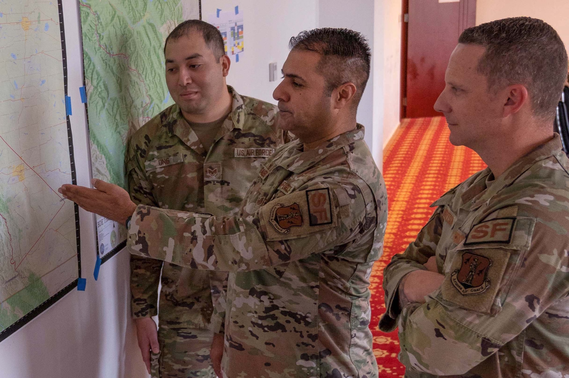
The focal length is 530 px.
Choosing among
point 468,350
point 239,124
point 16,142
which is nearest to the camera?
point 468,350

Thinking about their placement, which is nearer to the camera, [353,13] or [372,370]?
[372,370]

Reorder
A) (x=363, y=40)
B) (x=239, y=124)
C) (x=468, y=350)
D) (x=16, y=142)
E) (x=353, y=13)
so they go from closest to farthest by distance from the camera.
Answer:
(x=468, y=350)
(x=16, y=142)
(x=363, y=40)
(x=239, y=124)
(x=353, y=13)

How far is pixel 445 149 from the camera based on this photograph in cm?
728

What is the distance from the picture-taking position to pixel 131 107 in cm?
188

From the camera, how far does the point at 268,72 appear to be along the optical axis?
12.0ft

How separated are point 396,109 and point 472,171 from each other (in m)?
3.08

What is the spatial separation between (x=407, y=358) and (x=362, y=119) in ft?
13.5

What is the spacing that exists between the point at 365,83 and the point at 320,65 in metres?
0.17

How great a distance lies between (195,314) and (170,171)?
0.53 meters

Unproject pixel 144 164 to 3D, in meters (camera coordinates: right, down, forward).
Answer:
(-0.49, -0.09, 1.84)

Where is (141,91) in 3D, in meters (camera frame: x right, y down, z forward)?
(-0.53, -0.36, 1.96)

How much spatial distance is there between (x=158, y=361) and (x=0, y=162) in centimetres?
104

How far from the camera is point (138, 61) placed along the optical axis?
75.3 inches

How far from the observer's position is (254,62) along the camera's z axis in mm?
3320

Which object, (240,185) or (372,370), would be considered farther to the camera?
(240,185)

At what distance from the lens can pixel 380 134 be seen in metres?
5.79

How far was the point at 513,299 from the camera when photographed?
0.94 meters

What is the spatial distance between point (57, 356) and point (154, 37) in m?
1.20

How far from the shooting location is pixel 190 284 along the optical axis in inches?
75.4

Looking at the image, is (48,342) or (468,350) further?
(48,342)

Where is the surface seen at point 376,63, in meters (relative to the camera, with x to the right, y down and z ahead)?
(0.91, -1.24, 5.19)

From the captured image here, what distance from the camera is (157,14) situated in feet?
6.70
